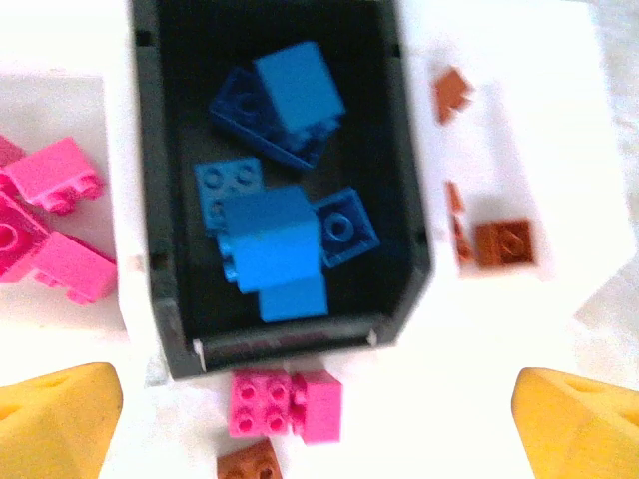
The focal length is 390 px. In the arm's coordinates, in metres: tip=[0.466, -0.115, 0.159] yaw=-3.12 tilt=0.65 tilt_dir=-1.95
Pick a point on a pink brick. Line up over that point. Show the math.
Pink brick: pixel (70, 264)
Where the gripper would land: (256, 340)
Gap right in the image ≈ -0.086 m
Gap up in the image ≈ 0.034 m
Image right, in the arm's axes = (cos(yaw), sin(yaw)) = (cos(-3.12), sin(-3.12)) = (-1.000, -0.022)
Image up, in the arm's axes = (-sin(yaw), cos(yaw)) = (0.022, -1.000)
Move = gap right · image right + gap up · image up = -0.086 · (-1.000, -0.022) + 0.034 · (0.022, -1.000) = (0.087, -0.032) m
New position = tip + move = (0.466, -0.115) + (0.087, -0.032) = (0.553, -0.147) m
Distance to move = √(0.087² + (-0.032)²) = 0.093 m
Lined up to begin with (within 0.02 m)? 0.093 ≥ 0.02, so no
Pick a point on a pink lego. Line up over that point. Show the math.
Pink lego: pixel (56, 175)
Where the gripper would land: (256, 340)
Gap right in the image ≈ -0.095 m
Gap up in the image ≈ 0.076 m
Image right, in the arm's axes = (cos(yaw), sin(yaw)) = (cos(-3.12), sin(-3.12)) = (-1.000, -0.022)
Image up, in the arm's axes = (-sin(yaw), cos(yaw)) = (0.022, -1.000)
Move = gap right · image right + gap up · image up = -0.095 · (-1.000, -0.022) + 0.076 · (0.022, -1.000) = (0.097, -0.074) m
New position = tip + move = (0.466, -0.115) + (0.097, -0.074) = (0.563, -0.189) m
Distance to move = √(0.097² + (-0.074)²) = 0.122 m
Lined up to begin with (within 0.02 m)? 0.122 ≥ 0.02, so no
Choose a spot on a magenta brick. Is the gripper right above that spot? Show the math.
Magenta brick: pixel (23, 230)
Where the gripper would land: (256, 340)
Gap right in the image ≈ -0.111 m
Gap up in the image ≈ 0.051 m
Image right, in the arm's axes = (cos(yaw), sin(yaw)) = (cos(-3.12), sin(-3.12)) = (-1.000, -0.022)
Image up, in the arm's axes = (-sin(yaw), cos(yaw)) = (0.022, -1.000)
Move = gap right · image right + gap up · image up = -0.111 · (-1.000, -0.022) + 0.051 · (0.022, -1.000) = (0.112, -0.049) m
New position = tip + move = (0.466, -0.115) + (0.112, -0.049) = (0.578, -0.164) m
Distance to move = √(0.112² + (-0.049)²) = 0.122 m
Lined up (within 0.02 m)? 0.122 ≥ 0.02, so no
